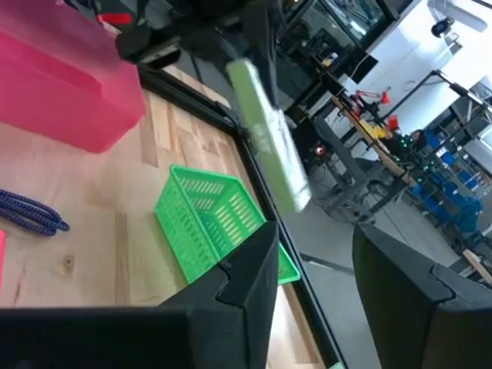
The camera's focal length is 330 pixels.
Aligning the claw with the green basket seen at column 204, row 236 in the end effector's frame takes 9 centimetres left and 11 centimetres down.
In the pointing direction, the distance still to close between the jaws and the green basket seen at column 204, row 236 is 18 centimetres.
